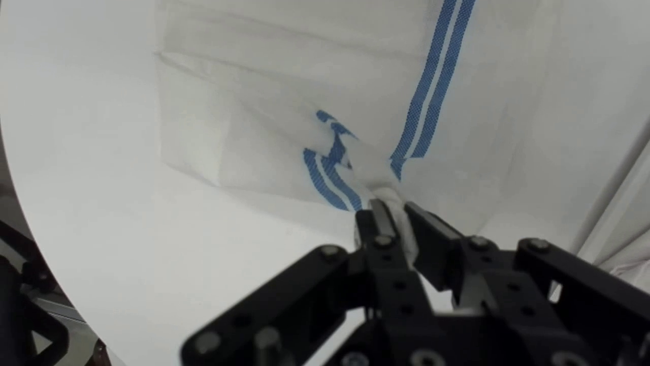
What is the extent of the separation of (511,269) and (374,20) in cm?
26.4

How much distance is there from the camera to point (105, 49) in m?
0.364

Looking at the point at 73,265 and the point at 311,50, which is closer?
the point at 311,50

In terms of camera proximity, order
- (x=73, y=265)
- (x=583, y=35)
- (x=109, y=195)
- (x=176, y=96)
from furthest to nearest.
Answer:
(x=73, y=265), (x=109, y=195), (x=176, y=96), (x=583, y=35)

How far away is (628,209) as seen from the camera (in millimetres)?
365

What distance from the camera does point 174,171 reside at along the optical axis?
1.348 feet

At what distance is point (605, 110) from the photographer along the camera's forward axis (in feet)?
1.095

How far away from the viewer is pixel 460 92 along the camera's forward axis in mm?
331

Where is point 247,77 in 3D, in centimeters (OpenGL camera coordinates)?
(-7.5, 10.0, -34.7)

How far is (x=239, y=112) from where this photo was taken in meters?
0.359

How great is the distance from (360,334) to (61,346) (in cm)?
124.1

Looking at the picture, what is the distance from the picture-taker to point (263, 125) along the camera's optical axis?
14.24 inches

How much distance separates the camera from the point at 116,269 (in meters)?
0.487

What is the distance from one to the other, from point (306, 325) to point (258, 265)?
361 millimetres

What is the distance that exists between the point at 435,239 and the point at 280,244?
1.055 feet

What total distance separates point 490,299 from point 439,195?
0.289 m

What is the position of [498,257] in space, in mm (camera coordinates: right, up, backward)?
(55, -24, -120)

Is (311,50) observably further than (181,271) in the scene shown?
No

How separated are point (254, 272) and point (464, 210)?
257 mm

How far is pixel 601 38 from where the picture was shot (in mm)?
310

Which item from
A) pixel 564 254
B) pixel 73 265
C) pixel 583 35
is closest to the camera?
pixel 564 254

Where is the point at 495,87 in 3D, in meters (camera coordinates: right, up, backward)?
(0.149, 0.086, -0.329)

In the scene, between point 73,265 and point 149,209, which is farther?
point 73,265
